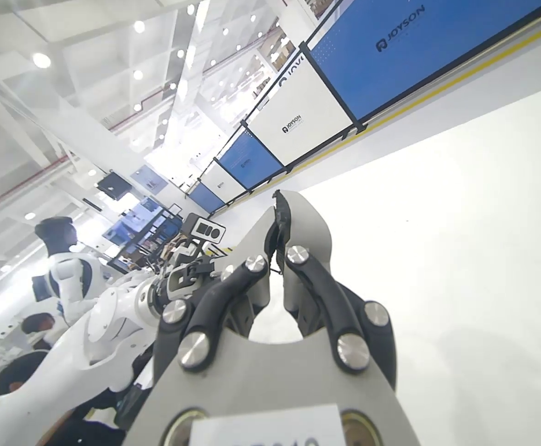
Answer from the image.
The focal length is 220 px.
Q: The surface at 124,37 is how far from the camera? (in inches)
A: 183.6
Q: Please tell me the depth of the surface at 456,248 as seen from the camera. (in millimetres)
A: 238
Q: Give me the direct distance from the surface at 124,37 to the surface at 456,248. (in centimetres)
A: 719.0
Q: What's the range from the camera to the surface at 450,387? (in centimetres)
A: 17.7
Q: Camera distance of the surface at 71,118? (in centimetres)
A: 439.8
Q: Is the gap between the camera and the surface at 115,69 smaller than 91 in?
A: Nope
